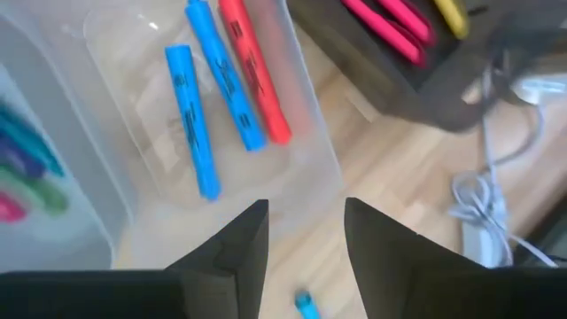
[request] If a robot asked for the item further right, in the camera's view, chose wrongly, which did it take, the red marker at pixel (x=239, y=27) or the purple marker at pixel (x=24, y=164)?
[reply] The purple marker
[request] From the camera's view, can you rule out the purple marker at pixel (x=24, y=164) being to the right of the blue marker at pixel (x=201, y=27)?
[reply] Yes
